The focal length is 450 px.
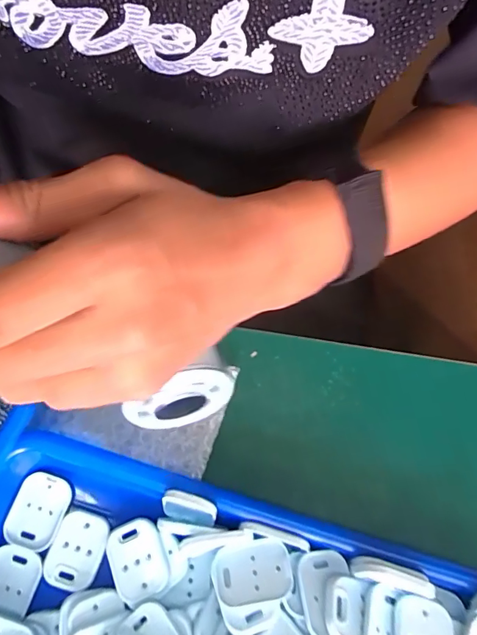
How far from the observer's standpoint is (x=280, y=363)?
309 mm

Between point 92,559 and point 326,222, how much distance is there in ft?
0.73

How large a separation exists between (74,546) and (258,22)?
27.9 cm

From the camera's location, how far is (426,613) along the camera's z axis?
228 mm

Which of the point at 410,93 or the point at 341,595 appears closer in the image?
the point at 341,595

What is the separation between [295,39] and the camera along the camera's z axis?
18.8 cm

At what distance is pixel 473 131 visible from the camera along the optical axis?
0.23m

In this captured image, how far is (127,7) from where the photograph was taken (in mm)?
172

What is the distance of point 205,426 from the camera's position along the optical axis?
0.929 ft

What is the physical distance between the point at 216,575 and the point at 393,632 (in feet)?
0.30

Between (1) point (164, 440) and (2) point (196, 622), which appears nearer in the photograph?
(2) point (196, 622)

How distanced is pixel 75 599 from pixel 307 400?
0.18 metres

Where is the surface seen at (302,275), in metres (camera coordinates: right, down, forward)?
(0.030, -0.020, 0.208)

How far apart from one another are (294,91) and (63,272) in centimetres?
15.0

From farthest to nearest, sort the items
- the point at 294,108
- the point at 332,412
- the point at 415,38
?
the point at 332,412 > the point at 294,108 > the point at 415,38

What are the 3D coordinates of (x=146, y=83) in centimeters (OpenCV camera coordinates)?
(-4.5, -11.5, 21.9)

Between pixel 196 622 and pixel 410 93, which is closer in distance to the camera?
pixel 196 622

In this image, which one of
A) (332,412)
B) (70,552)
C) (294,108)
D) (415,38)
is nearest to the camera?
(415,38)

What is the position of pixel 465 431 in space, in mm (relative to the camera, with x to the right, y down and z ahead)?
(163, 82, 320)

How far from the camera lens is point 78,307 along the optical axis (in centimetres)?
13.6

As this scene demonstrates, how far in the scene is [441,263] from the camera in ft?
1.31

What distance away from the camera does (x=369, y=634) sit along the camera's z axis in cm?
22.2

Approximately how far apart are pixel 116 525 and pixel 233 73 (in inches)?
9.77
